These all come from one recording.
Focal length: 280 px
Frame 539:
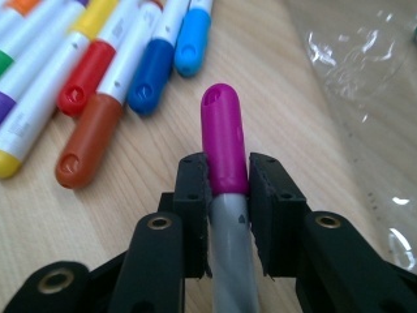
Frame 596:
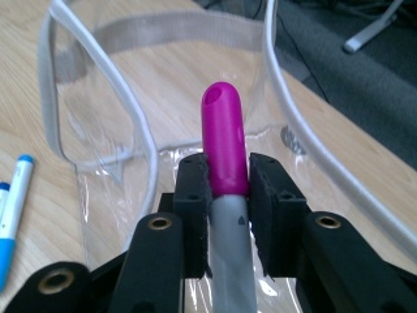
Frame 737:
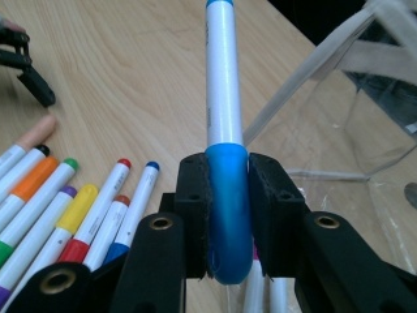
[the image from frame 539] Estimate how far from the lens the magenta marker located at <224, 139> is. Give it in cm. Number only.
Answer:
10.2
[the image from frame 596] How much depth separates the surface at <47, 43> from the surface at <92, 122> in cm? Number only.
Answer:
18.9
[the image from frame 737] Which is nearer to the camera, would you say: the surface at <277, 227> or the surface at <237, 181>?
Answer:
surface at <277, 227>
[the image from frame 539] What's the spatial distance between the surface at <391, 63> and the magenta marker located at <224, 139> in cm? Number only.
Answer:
14.4
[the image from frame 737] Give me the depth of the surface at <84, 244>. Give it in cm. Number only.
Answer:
22.4
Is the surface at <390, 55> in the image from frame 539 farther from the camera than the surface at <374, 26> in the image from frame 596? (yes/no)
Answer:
no
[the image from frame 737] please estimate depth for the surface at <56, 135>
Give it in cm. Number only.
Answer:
29.0
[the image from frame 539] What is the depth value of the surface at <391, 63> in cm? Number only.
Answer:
17.9
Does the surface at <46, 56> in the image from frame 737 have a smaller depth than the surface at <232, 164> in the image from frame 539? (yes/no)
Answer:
no
